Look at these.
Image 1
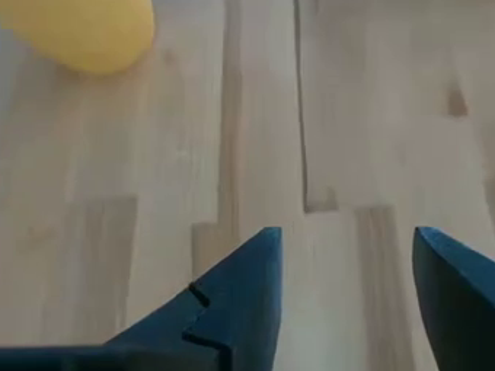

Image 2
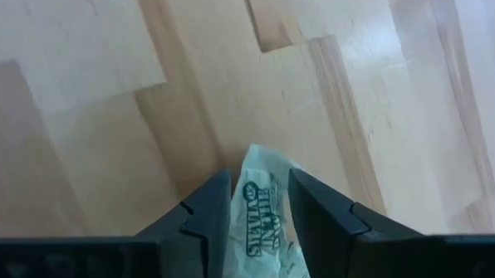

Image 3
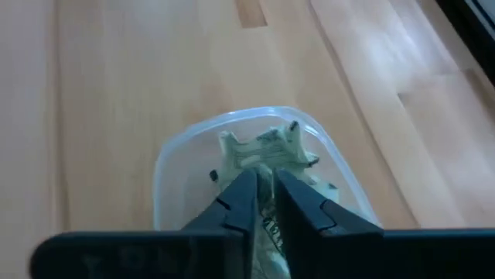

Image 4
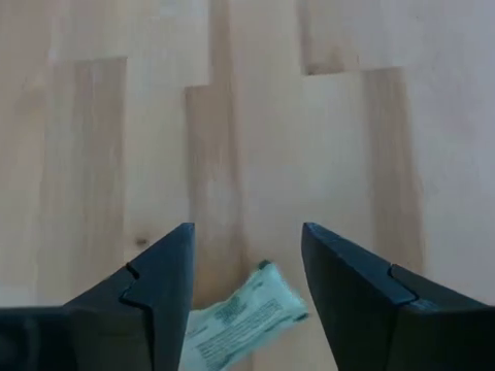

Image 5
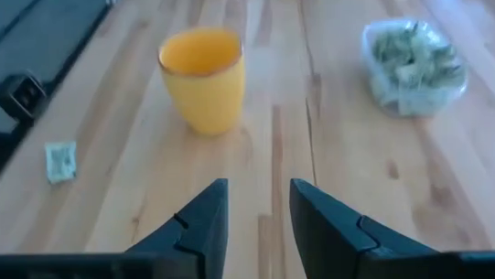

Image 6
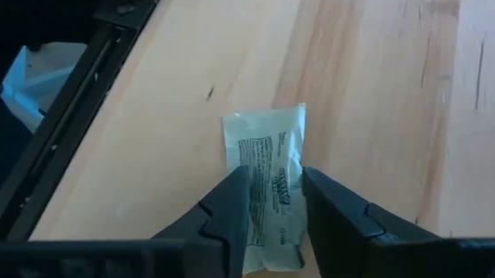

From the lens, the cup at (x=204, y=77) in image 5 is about 0.28 metres away.
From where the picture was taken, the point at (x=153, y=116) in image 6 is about 0.12 metres away.
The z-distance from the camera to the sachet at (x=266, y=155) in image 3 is 0.13 metres.
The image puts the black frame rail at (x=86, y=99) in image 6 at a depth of 0.12 metres.
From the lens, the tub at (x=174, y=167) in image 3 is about 0.16 metres away.
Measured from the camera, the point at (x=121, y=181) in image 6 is 0.11 metres away.
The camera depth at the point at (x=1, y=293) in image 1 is 0.26 metres.
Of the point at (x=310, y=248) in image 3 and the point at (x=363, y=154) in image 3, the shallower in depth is the point at (x=310, y=248) in image 3.
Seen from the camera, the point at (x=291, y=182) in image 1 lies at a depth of 0.24 metres.
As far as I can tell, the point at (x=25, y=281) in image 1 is 0.26 metres from the camera.
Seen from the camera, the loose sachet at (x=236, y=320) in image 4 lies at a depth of 0.14 metres.
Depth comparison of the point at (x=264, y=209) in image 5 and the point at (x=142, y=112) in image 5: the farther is the point at (x=142, y=112) in image 5.
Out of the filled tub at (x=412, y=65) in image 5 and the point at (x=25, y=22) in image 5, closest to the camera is the filled tub at (x=412, y=65) in image 5.
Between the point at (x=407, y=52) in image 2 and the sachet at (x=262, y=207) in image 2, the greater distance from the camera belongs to the point at (x=407, y=52) in image 2.
